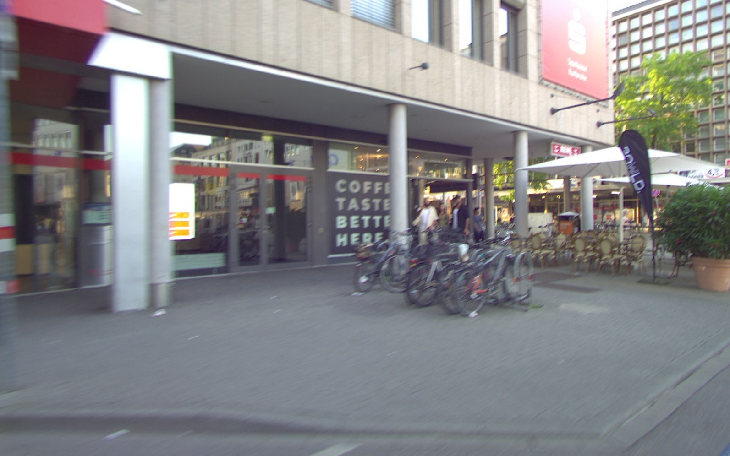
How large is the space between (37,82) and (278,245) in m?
8.28

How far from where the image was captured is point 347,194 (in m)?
13.1

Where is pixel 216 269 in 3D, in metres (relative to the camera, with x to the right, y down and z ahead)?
(-3.77, 1.02, 11.80)

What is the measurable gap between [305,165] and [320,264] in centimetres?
260

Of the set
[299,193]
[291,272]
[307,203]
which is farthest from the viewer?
[299,193]

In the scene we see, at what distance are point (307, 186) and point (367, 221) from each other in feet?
7.41

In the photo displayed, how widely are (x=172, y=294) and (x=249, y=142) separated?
6237 mm

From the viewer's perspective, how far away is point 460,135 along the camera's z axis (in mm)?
14629

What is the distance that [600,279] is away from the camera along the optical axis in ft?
30.3

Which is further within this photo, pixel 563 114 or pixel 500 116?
pixel 563 114

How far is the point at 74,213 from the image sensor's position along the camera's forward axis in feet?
30.1

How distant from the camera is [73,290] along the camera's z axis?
28.8 feet

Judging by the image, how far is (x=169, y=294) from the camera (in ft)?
26.8

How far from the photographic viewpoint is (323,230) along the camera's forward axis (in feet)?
41.4

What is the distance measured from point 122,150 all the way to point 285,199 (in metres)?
7.59

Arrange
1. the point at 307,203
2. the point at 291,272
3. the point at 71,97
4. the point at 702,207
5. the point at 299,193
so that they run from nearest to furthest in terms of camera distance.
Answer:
the point at 702,207, the point at 71,97, the point at 291,272, the point at 307,203, the point at 299,193

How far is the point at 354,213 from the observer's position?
1329cm

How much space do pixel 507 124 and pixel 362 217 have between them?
4.96 meters

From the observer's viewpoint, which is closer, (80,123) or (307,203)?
(80,123)

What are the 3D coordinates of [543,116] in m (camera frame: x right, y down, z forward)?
(5.45, -3.27, 13.52)

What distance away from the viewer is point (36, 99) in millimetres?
8278

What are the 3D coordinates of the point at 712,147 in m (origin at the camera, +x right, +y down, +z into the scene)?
(25.50, -5.71, 32.10)

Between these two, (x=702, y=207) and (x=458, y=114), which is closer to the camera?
(x=702, y=207)
